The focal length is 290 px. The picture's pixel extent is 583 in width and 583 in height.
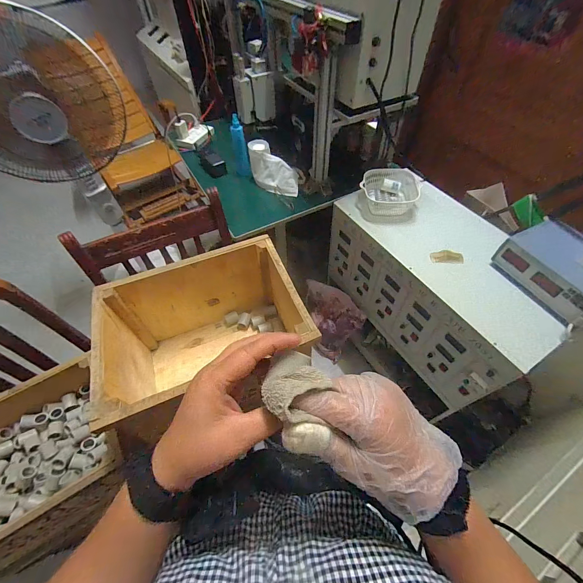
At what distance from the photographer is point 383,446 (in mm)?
205

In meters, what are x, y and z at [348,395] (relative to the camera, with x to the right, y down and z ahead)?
(0.042, 0.077, 0.216)

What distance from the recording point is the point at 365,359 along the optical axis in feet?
4.600

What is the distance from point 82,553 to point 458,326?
0.802 m

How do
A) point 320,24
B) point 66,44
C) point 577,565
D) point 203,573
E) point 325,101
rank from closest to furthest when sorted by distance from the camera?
point 203,573 → point 577,565 → point 320,24 → point 325,101 → point 66,44

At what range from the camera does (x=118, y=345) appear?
619 millimetres

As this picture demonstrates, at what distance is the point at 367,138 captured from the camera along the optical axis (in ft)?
3.756

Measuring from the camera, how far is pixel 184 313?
0.794m

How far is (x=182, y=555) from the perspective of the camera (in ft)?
0.811

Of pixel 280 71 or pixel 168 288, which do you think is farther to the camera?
pixel 280 71

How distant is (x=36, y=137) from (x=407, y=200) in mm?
1263

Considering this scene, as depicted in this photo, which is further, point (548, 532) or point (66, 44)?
point (66, 44)

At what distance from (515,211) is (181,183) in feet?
6.775

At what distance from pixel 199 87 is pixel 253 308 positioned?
72.20 inches

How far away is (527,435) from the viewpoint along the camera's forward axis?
1.112 metres

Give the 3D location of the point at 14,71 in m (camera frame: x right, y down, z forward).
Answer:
(-0.855, -0.677, 0.898)

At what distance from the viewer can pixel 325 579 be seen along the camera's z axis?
8.34 inches

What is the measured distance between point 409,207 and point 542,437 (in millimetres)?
984

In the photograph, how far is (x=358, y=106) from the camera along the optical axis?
836 mm

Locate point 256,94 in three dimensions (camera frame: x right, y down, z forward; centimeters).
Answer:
(-12.3, -69.8, 103.3)

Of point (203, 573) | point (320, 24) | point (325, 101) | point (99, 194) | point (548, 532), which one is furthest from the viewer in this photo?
point (99, 194)

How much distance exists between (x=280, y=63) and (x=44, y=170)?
943 millimetres
